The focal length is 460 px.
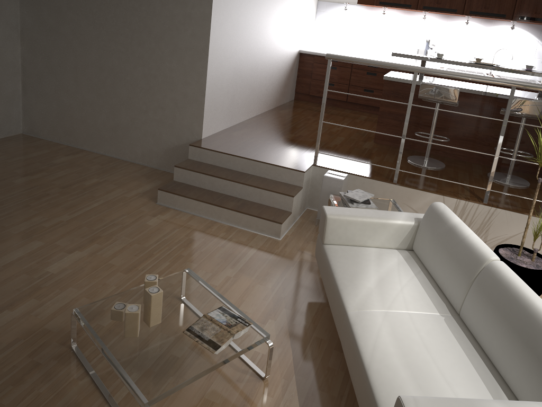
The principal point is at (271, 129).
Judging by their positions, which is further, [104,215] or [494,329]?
[104,215]

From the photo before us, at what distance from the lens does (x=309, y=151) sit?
4790mm

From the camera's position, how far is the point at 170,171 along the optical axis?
5026 millimetres

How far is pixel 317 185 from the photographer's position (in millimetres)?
4434

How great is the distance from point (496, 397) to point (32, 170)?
4.35m

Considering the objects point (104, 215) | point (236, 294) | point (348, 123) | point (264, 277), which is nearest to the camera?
point (236, 294)

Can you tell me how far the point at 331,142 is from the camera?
17.2ft

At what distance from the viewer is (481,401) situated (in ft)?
5.38

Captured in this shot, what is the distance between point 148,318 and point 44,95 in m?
4.04

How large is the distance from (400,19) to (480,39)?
3.94ft

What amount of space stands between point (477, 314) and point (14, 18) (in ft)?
17.9

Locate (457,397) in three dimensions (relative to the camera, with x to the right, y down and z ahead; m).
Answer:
(0.76, 1.09, 1.88)

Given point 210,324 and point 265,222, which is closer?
point 210,324

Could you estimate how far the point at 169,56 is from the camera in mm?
4756

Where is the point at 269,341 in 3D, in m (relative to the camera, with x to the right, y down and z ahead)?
(-0.01, 1.07, 2.33)

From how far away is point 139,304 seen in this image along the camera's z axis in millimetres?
2236

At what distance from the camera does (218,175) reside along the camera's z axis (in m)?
4.27

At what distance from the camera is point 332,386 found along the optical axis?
2387 millimetres

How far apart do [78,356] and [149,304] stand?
512 millimetres

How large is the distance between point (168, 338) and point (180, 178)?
2258 mm

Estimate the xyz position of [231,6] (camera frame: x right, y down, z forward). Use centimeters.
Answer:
(-41, -128, 484)

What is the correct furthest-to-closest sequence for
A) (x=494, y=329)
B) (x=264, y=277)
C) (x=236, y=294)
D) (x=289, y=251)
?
(x=289, y=251) > (x=264, y=277) > (x=236, y=294) > (x=494, y=329)

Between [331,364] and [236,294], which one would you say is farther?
[236,294]
